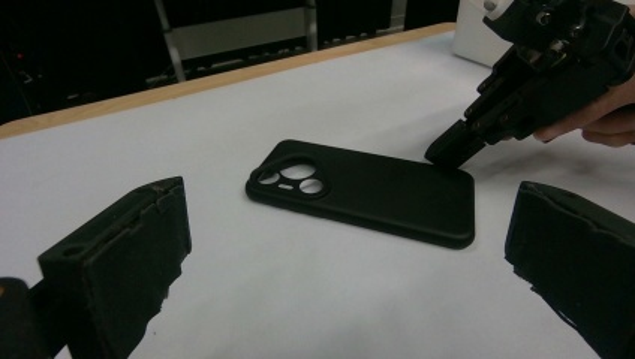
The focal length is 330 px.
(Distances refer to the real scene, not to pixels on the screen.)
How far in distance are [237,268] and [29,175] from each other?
220 millimetres

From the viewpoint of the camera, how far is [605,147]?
0.947ft

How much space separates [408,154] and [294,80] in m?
0.204

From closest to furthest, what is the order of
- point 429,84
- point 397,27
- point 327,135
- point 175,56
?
point 327,135, point 429,84, point 175,56, point 397,27

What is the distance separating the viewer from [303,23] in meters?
1.812

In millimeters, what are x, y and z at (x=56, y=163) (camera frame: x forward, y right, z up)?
(290, -236, 15)

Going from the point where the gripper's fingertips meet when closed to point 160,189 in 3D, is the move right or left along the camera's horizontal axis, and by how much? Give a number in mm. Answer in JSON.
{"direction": "left", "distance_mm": 50}

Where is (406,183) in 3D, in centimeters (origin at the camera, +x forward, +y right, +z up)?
(24.4, 6.7, -0.2)

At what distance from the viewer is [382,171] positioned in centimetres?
25.5

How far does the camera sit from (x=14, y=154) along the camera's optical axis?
0.994 feet

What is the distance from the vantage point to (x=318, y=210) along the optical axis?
0.746ft

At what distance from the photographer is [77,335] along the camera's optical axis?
6.1 cm

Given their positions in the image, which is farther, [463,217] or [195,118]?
[195,118]

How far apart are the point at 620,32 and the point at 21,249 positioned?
14.99 inches

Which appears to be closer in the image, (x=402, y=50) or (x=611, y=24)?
(x=611, y=24)

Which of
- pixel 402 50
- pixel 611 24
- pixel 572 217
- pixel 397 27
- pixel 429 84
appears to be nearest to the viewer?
pixel 572 217

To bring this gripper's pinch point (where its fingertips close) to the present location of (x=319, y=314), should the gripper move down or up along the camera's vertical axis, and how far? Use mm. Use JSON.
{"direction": "down", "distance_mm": 66}

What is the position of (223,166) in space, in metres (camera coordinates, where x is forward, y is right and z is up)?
(0.281, -0.081, 0.011)

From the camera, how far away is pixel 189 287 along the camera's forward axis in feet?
0.623

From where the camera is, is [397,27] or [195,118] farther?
[397,27]

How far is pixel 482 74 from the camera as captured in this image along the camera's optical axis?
42.1cm

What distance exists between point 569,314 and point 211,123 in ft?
1.079

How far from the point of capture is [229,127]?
0.332 metres

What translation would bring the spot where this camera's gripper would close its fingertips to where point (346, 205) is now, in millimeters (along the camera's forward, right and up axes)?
(113, 11, -10)

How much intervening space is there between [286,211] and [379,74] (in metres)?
0.275

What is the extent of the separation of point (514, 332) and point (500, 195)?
110mm

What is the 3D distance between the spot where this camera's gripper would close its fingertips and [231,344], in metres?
0.106
